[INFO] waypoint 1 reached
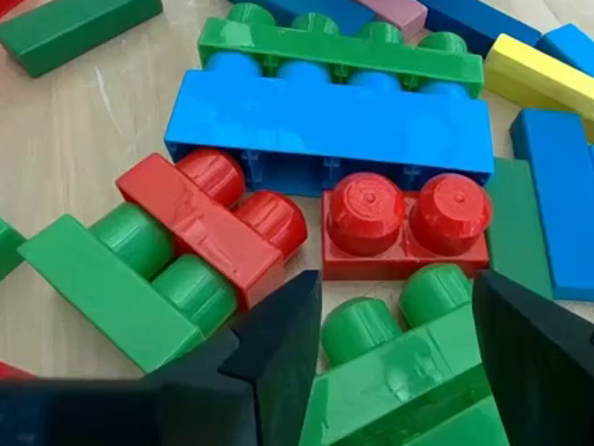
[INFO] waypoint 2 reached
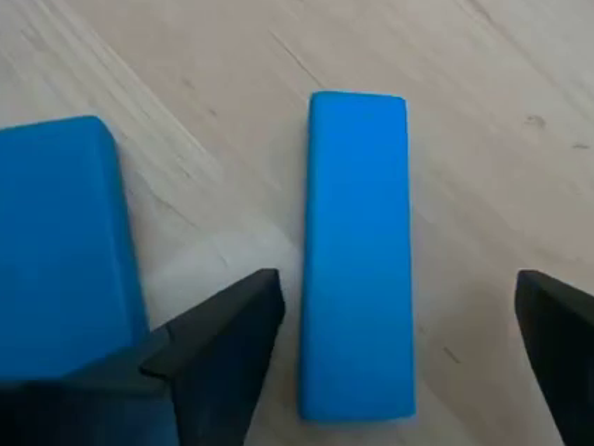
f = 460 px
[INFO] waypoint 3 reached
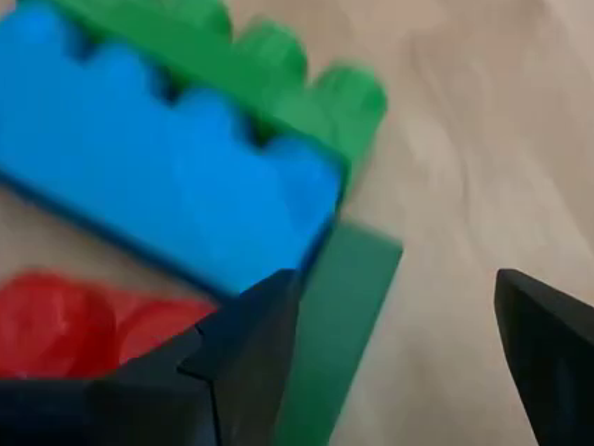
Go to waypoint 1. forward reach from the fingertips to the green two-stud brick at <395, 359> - 1.9 cm.
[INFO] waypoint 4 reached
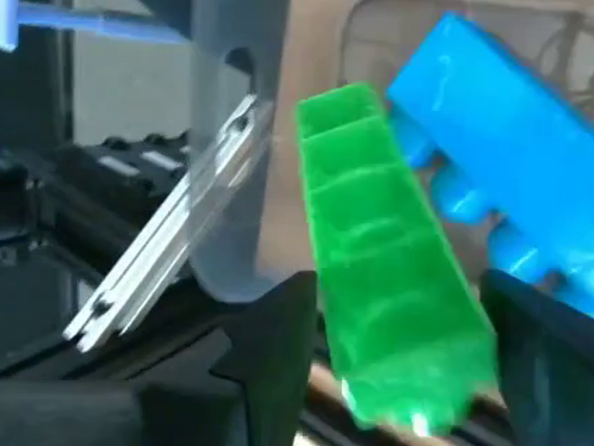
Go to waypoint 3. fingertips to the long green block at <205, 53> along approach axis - 5.2 cm.
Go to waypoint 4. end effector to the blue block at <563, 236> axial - 4.3 cm.
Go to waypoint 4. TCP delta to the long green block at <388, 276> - 0.3 cm left, then 0.6 cm up, then 0.6 cm back.
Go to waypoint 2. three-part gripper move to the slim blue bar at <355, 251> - 1.1 cm left, then 1.3 cm up, then 0.7 cm back.
